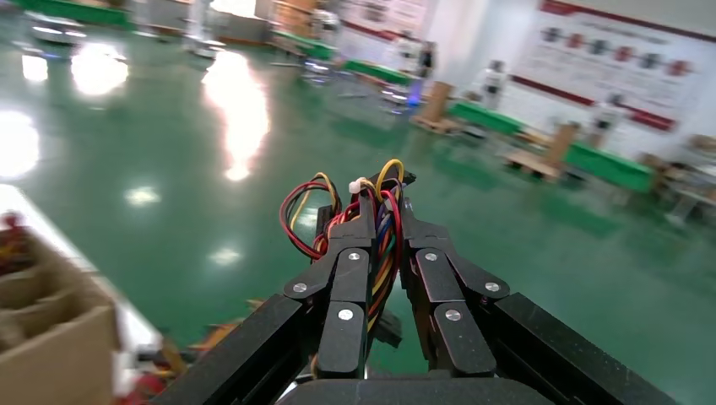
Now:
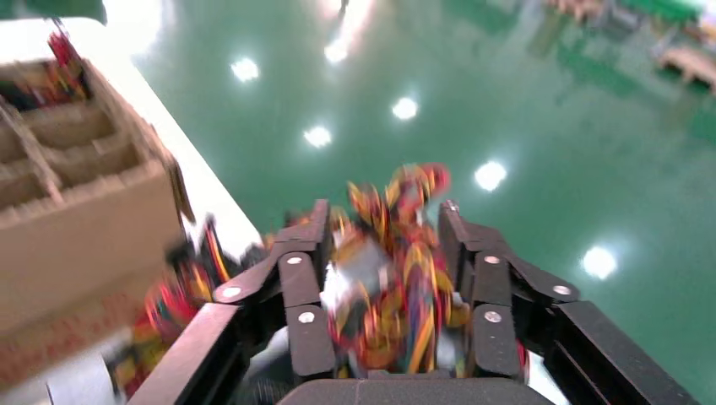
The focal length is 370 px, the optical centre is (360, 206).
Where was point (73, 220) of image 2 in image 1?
[30, 361]
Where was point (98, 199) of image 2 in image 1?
[53, 340]
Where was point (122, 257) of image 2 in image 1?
[63, 390]
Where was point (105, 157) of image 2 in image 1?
[50, 310]
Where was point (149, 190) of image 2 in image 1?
[93, 326]
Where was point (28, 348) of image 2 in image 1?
out of view
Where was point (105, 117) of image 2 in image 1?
[45, 274]
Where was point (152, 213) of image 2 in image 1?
[94, 345]
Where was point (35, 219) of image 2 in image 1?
out of view
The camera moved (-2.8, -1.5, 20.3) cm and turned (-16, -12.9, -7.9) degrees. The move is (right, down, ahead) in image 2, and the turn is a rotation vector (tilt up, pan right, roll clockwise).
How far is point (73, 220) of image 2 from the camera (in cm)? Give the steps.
Match in image 1: (30, 361)
Lens distortion: small
With the camera's turn undone = (30, 361) rotated by (16, 12.9, 7.9) degrees = (161, 204)
Disparity in x = 161 - 73 = 88 px
Pixels from centre = 161 - 360 = -199 px
Depth = (focal length * move right - pixels from centre * move ahead) / disparity = (370 * (-2.8) - (-199) * 20.3) / 88 = (-1036 - (-4039.7)) / 88 = 3003.7 / 88 = 34.1 cm
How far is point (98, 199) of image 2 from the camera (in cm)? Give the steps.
Match in image 1: (53, 340)
Lens distortion: small
With the camera's turn undone = (53, 340) rotated by (16, 12.9, 7.9) degrees = (176, 191)
Disparity in x = 176 - 98 = 78 px
Pixels from centre = 176 - 360 = -184 px
Depth = (focal length * move right - pixels from centre * move ahead) / disparity = (370 * (-2.8) - (-184) * 20.3) / 78 = (-1036 - (-3735.2)) / 78 = 2699.2 / 78 = 34.6 cm
